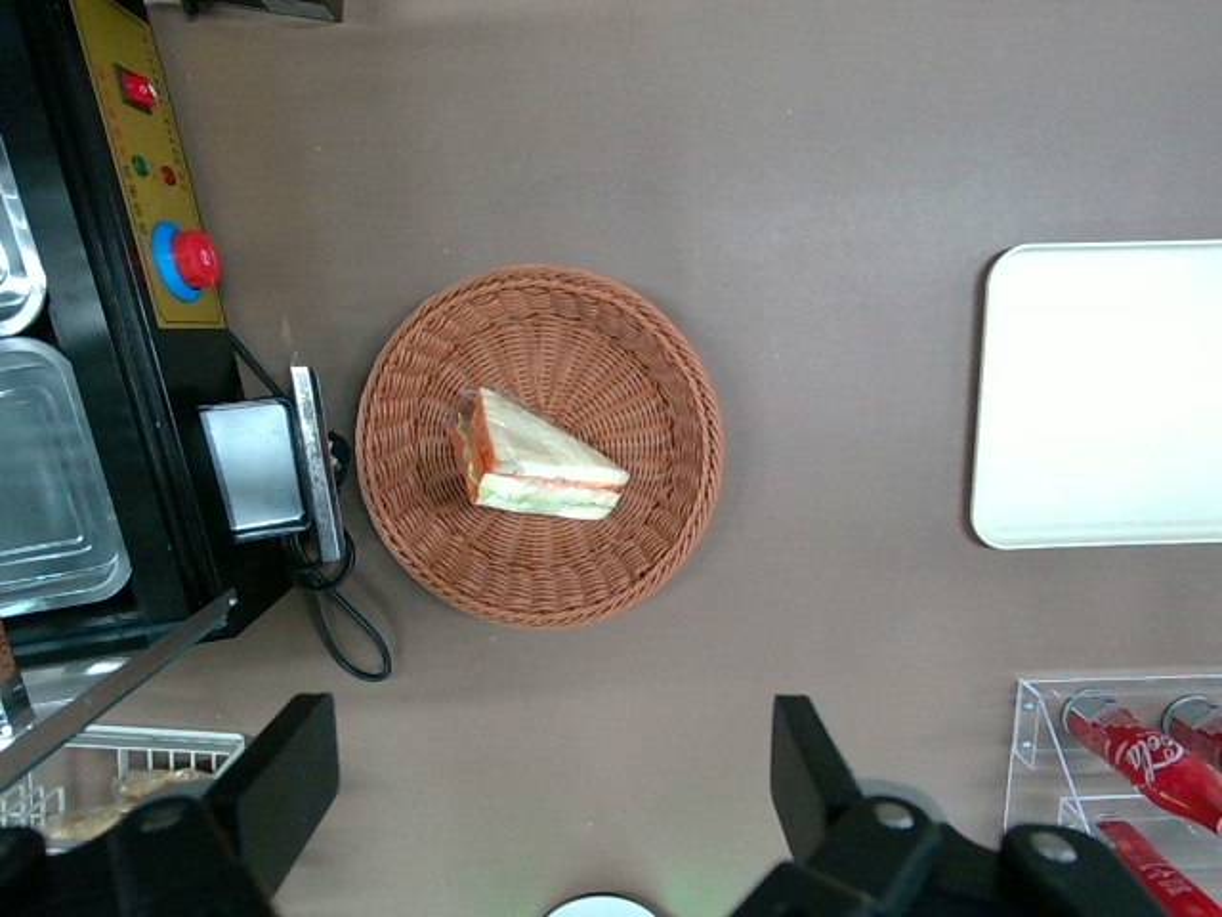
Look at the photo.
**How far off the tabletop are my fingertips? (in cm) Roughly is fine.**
The drop is 49 cm.

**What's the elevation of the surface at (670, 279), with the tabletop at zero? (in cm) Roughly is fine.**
Its height is 0 cm.

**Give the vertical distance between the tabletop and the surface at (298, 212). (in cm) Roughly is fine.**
It's 0 cm up.

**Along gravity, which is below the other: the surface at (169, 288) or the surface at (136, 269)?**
It's the surface at (169, 288).

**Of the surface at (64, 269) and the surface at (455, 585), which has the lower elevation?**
It's the surface at (455, 585).

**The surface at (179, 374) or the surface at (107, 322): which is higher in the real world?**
It's the surface at (107, 322).

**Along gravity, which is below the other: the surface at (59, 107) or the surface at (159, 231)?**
It's the surface at (159, 231).

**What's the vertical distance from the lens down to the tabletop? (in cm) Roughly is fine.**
The camera is at 64 cm.

